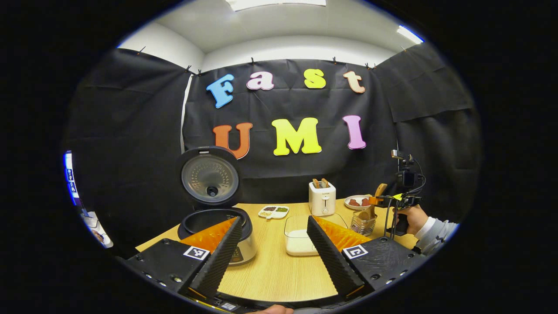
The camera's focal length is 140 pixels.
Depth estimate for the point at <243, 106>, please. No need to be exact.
About 96 cm.
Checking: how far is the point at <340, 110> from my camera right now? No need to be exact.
About 90 cm.
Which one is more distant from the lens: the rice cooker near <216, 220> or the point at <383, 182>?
The point at <383, 182>.
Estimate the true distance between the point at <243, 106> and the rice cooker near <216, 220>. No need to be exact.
About 88 cm.
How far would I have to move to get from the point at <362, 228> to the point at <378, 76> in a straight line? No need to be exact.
About 139 cm.
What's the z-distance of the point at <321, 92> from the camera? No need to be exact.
About 91 cm.
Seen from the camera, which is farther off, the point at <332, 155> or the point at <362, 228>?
The point at <332, 155>.
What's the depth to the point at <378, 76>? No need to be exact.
About 80 cm.
